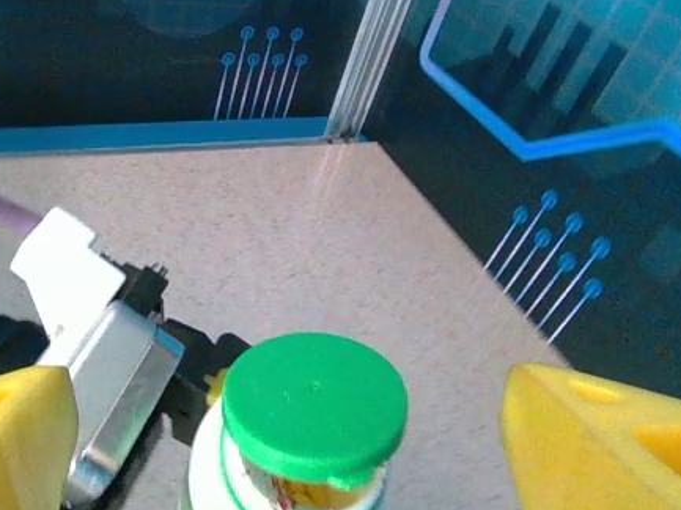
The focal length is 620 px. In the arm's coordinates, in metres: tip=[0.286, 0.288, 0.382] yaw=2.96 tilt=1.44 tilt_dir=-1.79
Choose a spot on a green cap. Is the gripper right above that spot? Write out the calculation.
Green cap: pixel (313, 402)
Spot straight below the gripper: below the picture
Gap right in the picture ~ 0.016 m
Gap up in the picture ~ 0.024 m
Picture right, in the arm's axes = (cos(yaw), sin(yaw)) = (cos(2.96), sin(2.96)) = (-0.984, 0.181)
Picture up, in the arm's axes = (-sin(yaw), cos(yaw)) = (-0.181, -0.984)
Move = gap right * picture right + gap up * picture up = 0.016 * (-0.984, 0.181) + 0.024 * (-0.181, -0.984) = (-0.020, -0.021) m
Target = tip + move = (0.286, 0.288) + (-0.020, -0.021) = (0.266, 0.267) m
Length of the move = sqrt((-0.020)**2 + (-0.021)**2) = 0.029 m
Lined up (within 0.02 m)? 0.029 >= 0.02, so no
